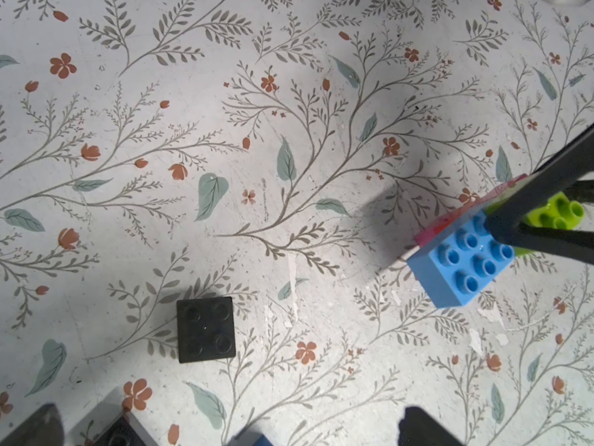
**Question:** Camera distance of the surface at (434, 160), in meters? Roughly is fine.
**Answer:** About 0.29 meters.

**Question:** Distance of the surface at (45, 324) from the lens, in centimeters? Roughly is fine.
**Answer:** Maybe 16 centimeters.

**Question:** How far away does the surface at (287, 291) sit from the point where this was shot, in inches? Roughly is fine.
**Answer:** About 9 inches from the camera.

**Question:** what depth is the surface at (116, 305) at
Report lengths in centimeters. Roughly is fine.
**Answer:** The depth is 17 centimeters.

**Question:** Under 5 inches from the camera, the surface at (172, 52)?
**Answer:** no

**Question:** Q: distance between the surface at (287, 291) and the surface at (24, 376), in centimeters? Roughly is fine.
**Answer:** The distance is about 16 centimeters.

